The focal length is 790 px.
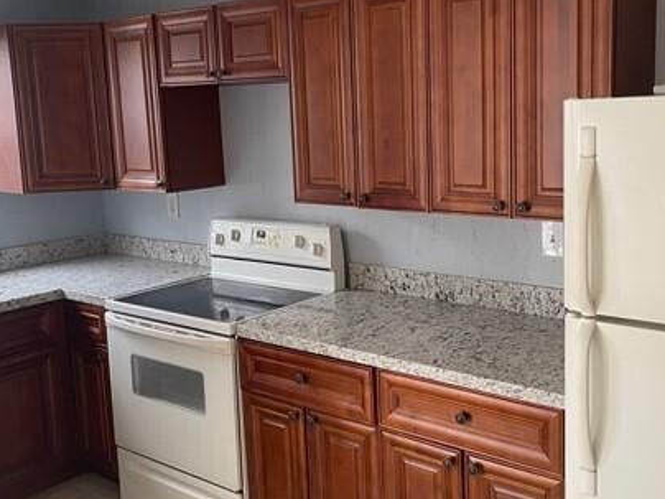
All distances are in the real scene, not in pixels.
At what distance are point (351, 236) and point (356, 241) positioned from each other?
0.10 ft

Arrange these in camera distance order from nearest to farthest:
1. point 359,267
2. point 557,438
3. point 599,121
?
point 599,121 → point 557,438 → point 359,267

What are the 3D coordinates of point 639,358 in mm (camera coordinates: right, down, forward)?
(680, 240, 1722)

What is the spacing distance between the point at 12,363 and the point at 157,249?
946mm

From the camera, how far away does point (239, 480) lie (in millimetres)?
2848

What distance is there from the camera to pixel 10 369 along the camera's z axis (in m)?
3.37

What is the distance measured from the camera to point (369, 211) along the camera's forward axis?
310 centimetres

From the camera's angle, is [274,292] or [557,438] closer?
[557,438]

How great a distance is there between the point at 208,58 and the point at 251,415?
55.4 inches

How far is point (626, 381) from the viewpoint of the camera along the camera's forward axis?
5.74 ft

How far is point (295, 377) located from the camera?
104 inches

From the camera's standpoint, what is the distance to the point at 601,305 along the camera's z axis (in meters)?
1.76

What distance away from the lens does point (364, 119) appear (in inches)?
106

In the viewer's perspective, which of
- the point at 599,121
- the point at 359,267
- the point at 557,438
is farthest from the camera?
the point at 359,267

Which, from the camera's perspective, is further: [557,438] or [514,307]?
[514,307]

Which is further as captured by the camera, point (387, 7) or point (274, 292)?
point (274, 292)

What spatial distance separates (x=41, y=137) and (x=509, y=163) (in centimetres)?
224

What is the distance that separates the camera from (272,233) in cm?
335

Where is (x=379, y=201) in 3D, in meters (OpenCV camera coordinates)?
(0.16, -0.17, 2.72)

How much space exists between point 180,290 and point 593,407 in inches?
78.1

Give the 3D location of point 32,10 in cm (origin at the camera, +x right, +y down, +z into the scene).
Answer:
(-149, -119, 393)

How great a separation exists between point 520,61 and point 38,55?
2266 mm

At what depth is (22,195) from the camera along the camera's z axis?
3823 mm
